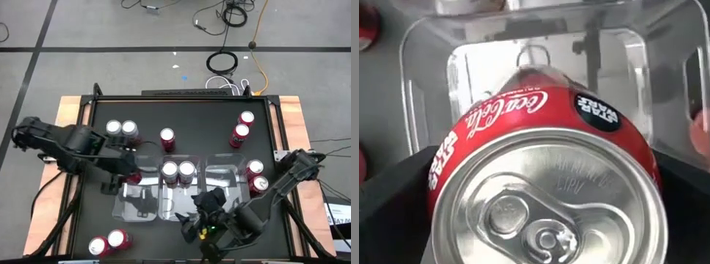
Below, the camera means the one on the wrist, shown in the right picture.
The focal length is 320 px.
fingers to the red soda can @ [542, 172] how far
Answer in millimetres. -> 36
